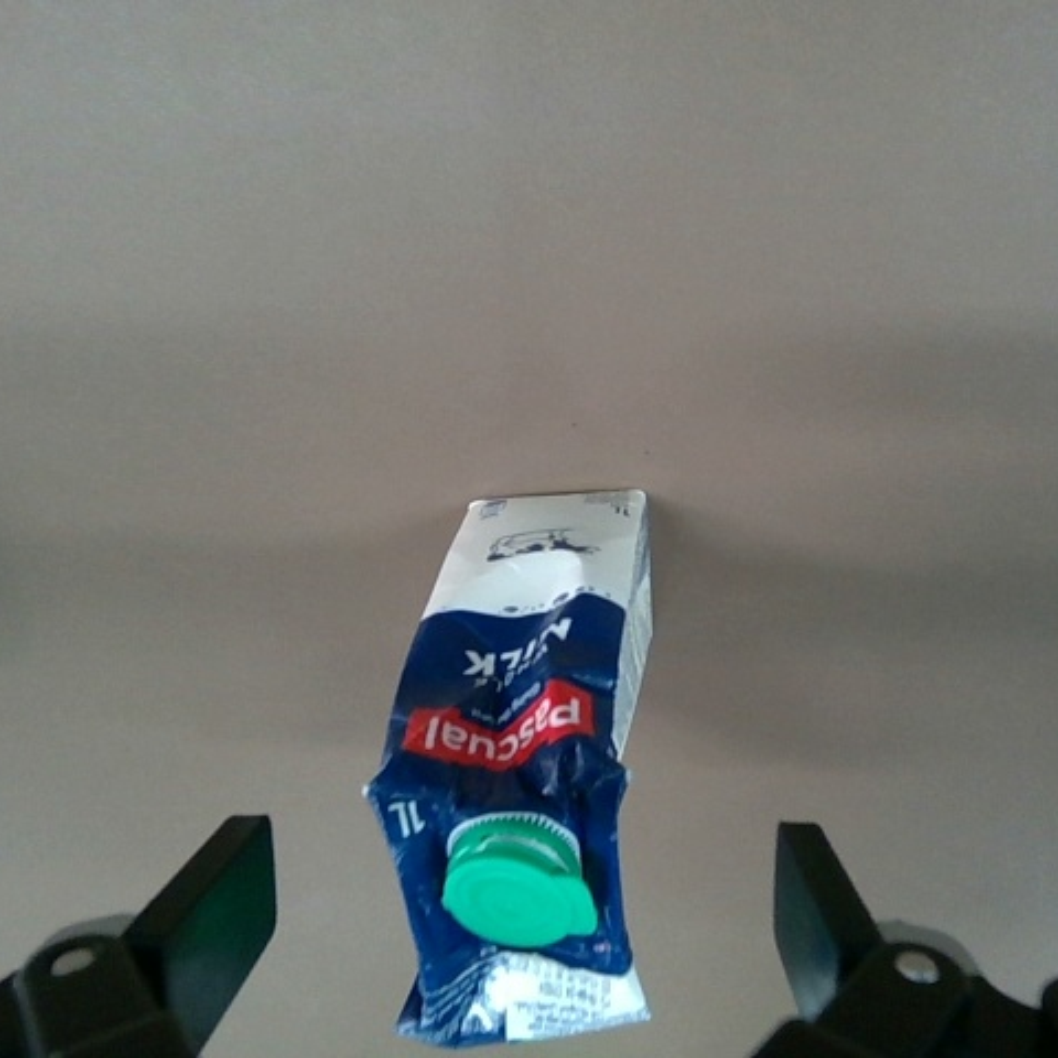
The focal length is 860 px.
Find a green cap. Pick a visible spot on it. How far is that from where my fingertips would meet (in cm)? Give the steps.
Where the fingertips would meet: at (533, 842), depth ≈ 16.4 cm
Green cap: at (519, 891), depth ≈ 18.7 cm
Forward = object depth - fingertip depth = 18.7 - 16.4 = 2.3 cm
Right of the fingertips ≈ -0.5 cm
Down from the fingertips ≈ 1.9 cm
Straight-line distance = √(forward² + right² + down²) = √(2.3² + (-0.5)² + 1.9²) = 3.0 cm
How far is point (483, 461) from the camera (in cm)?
35.9
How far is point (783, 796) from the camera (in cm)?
41.1
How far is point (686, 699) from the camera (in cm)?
39.5
